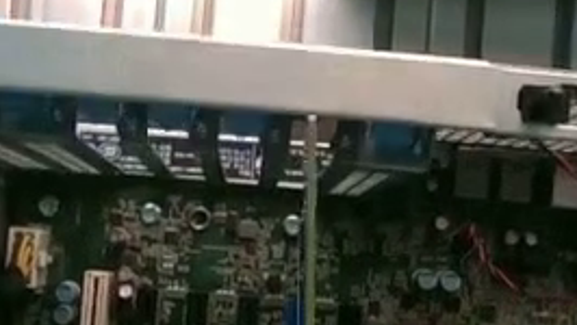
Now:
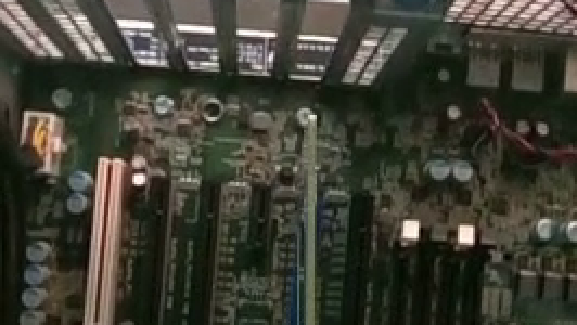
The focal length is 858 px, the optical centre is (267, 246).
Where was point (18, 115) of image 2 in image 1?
[4, 229]
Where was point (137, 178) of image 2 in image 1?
[124, 290]
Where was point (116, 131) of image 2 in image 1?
[102, 240]
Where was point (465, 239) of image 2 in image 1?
out of view
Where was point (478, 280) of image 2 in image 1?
out of view
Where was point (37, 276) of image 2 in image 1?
out of view
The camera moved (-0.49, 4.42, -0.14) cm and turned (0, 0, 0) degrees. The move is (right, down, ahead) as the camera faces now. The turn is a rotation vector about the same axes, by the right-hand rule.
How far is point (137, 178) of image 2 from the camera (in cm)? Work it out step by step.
Same point in image 1: (124, 290)
Lens distortion: small
Corrected for the turn = (124, 290) rotated by (0, 0, 0) degrees = (124, 290)
Parallax in y = 290 - 178 = 112 px
Pixels from centre = 290 - 246 = 44 px
Depth = (focal length * move down - pixels from centre * move ahead) / parallax = (858 * 4.42 - 44 * (-0.14)) / 112 = (3792.36 - (-6.16)) / 112 = 3798.52 / 112 = 33.9 cm
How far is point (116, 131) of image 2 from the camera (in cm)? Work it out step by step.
Same point in image 1: (102, 240)
Lens distortion: small
Corrected for the turn = (102, 240) rotated by (0, 0, 0) degrees = (102, 240)
Parallax in y = 240 - 131 = 109 px
Pixels from centre = 240 - 246 = -6 px
Depth = (focal length * move down - pixels from centre * move ahead) / parallax = (858 * 4.42 - (-6) * (-0.14)) / 109 = (3792.36 - 0.84) / 109 = 3791.52 / 109 = 34.8 cm
